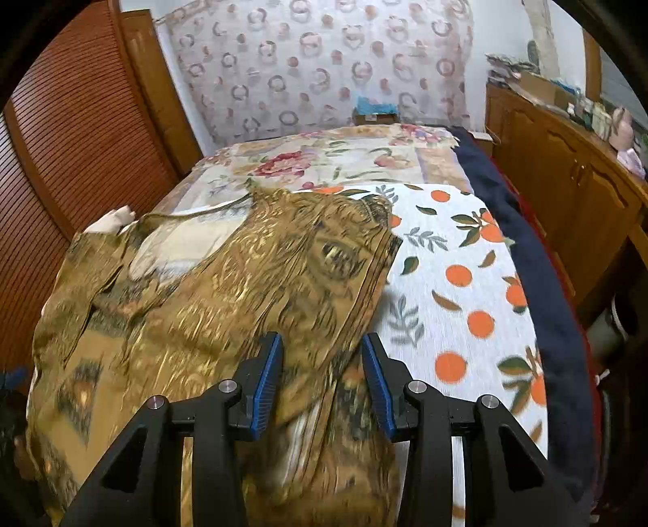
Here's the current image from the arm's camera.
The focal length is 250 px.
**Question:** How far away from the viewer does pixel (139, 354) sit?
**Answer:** 16.9 centimeters.

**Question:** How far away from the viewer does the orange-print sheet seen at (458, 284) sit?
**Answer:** 16.6 centimeters.

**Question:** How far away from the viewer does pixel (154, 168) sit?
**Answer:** 99.9 centimeters.

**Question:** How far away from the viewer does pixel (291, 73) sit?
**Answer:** 141.6 centimeters.

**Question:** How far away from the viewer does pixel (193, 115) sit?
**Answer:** 169.9 centimeters.

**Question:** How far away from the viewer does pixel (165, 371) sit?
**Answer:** 15.5 centimeters.

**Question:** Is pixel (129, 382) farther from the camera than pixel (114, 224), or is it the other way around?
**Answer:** Pixel (114, 224).

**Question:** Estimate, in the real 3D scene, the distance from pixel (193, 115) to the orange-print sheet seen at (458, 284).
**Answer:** 245.5 centimeters.

